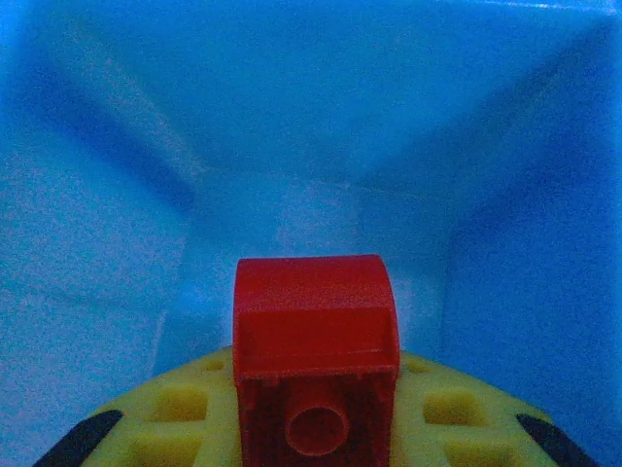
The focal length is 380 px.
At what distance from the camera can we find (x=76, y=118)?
0.110 metres

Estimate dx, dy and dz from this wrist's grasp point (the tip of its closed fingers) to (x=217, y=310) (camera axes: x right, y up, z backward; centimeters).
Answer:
(-4.5, -0.2, -8.4)

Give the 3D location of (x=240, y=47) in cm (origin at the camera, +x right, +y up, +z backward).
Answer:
(-2.0, 5.3, -10.8)

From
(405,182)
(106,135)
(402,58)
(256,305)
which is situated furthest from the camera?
(405,182)

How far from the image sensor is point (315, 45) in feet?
0.339

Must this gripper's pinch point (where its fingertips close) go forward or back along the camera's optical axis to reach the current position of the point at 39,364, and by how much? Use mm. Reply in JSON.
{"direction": "forward", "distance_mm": 18}

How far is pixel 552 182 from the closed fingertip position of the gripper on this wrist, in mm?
81

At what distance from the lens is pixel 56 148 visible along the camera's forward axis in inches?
4.18

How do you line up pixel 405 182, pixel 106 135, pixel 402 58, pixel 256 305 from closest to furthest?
pixel 256 305
pixel 402 58
pixel 106 135
pixel 405 182

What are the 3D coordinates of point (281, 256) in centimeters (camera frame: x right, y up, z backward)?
(-1.4, -1.1, -18.1)

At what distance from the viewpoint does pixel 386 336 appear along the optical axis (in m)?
0.071

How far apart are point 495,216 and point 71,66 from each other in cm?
14.4

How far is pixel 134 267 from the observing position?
0.149 m

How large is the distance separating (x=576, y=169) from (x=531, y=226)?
24mm

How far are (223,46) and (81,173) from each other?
0.192 ft

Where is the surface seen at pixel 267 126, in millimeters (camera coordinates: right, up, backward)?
(-17, 41, -147)

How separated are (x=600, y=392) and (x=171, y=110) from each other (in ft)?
0.500

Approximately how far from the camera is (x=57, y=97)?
10.3 centimetres

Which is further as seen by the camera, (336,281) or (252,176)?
(252,176)

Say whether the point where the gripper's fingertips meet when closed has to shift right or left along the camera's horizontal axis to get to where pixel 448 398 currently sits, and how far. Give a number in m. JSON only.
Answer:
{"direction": "right", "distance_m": 0.023}

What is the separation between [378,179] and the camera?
0.171 metres

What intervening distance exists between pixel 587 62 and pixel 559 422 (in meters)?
0.084

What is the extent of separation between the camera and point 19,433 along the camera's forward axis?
0.349 ft

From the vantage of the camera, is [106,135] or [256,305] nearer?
[256,305]

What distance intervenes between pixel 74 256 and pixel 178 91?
0.065m

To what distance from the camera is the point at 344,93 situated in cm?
12.1
